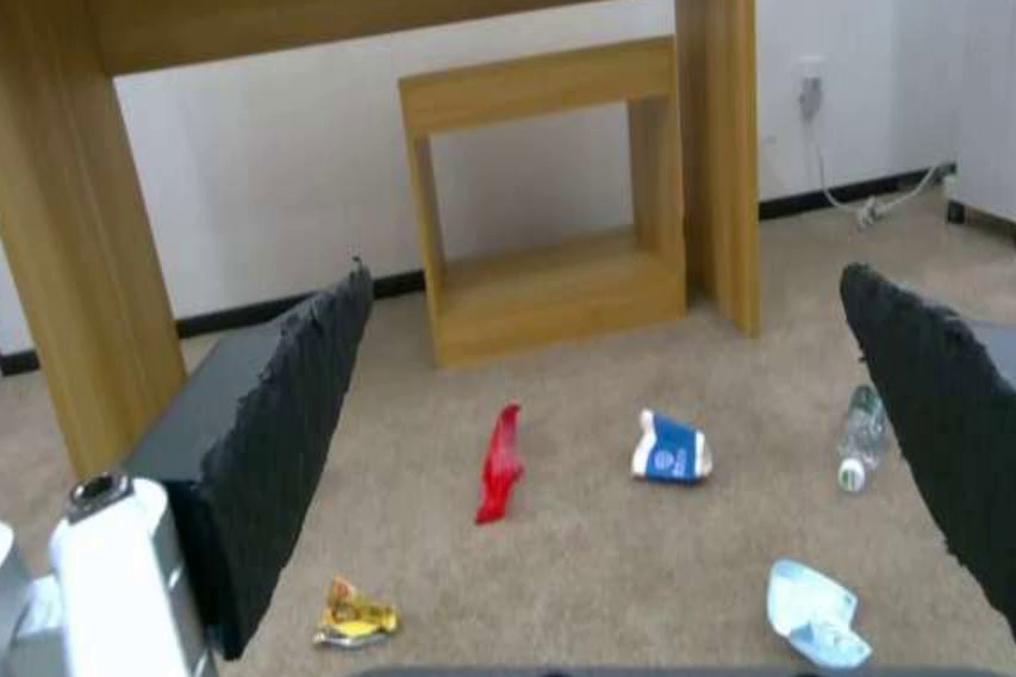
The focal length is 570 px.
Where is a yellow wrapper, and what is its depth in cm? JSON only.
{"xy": [354, 614], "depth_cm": 70.1}
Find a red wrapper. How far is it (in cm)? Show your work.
Pixel: (502, 460)
Endpoints: (495, 520), (512, 402)
Size in the image = sqrt((512 - 495)**2 + (520 - 402)**2) = 119 px
Physical size ~ 19.7 cm
Depth = focal length * physical size / size in the image = 570 * 19.7 / 119 = 94.4 cm
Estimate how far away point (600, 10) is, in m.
1.627
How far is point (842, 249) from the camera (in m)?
1.536
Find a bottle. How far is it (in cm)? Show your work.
Pixel: (861, 436)
Endpoints: (842, 432), (887, 445)
Size in the image = sqrt((887 - 842)**2 + (445 - 432)**2) = 47 px
Physical size ~ 7.1 cm
Depth = focal length * physical size / size in the image = 570 * 7.1 / 47 = 86.1 cm
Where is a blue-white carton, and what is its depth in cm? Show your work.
Pixel: (671, 447)
Endpoints: (637, 443), (711, 456)
Size in the image = sqrt((711 - 637)**2 + (456 - 443)**2) = 75 px
Physical size ~ 11.5 cm
Depth = focal length * physical size / size in the image = 570 * 11.5 / 75 = 87.4 cm
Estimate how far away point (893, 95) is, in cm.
180.6
